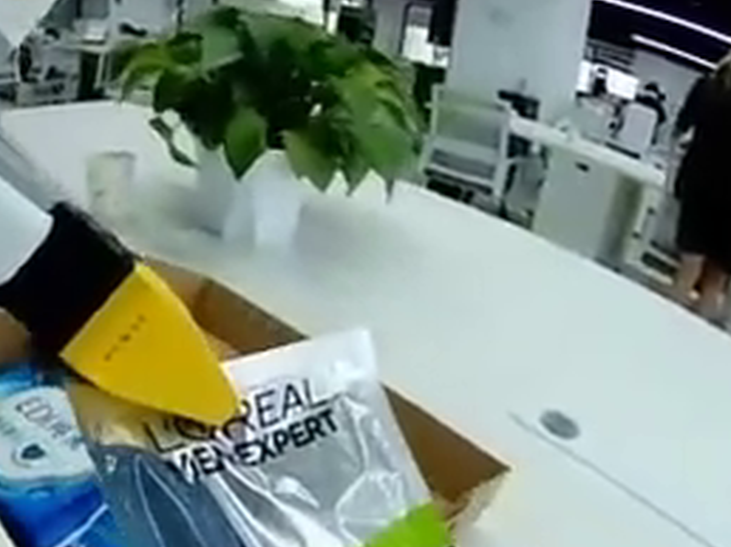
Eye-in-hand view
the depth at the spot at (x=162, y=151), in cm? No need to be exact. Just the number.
117

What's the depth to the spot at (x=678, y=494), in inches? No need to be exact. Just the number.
18

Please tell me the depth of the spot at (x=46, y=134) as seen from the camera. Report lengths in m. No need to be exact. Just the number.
1.20

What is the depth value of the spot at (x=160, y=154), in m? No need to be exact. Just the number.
1.13

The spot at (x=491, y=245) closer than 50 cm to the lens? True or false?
false

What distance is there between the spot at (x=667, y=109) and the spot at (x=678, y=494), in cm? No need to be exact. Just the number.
647

